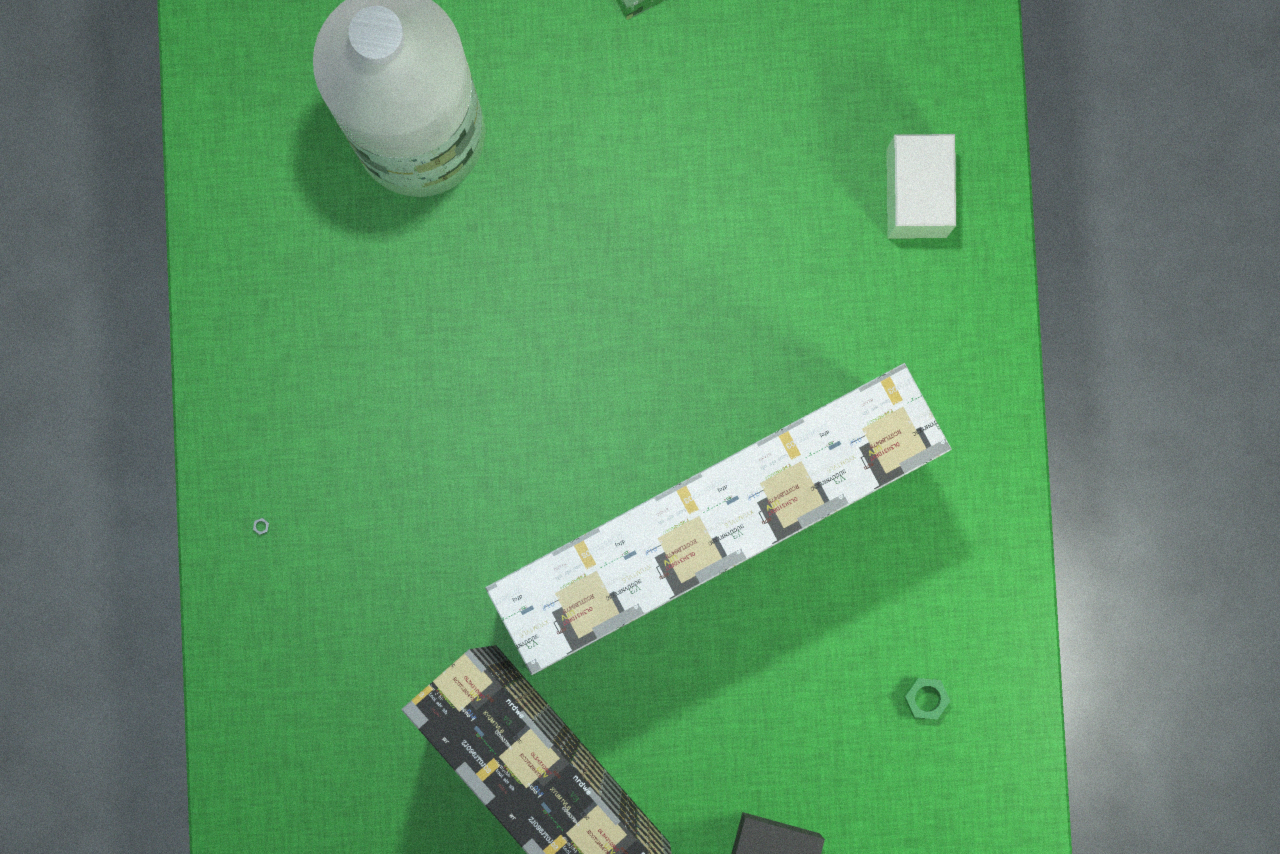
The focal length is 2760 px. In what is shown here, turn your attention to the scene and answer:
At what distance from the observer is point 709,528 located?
5.339 feet

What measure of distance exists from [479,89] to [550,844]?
56.3 centimetres

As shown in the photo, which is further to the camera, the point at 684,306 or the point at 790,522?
the point at 684,306

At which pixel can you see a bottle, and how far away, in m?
[401,93], 1.581 m

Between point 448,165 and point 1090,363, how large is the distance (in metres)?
1.092

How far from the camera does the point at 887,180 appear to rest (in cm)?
183.8

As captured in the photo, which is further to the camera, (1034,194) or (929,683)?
(1034,194)

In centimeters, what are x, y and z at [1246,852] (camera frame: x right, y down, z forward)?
(58.4, 41.0, 266.0)

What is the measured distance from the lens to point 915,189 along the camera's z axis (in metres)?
1.782

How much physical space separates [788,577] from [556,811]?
35.3cm

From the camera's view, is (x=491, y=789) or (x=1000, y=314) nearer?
(x=491, y=789)

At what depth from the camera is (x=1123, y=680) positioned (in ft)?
8.766

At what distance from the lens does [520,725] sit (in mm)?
1526

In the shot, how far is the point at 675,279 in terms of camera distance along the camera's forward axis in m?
1.839

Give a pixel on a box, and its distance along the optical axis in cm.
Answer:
(718,519), 162.8 cm

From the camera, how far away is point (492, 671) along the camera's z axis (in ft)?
5.111

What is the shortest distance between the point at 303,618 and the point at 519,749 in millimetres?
340

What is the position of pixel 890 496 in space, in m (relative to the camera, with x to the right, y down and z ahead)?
(0.166, 0.046, 1.829)

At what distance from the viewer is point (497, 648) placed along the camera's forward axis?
5.911 ft
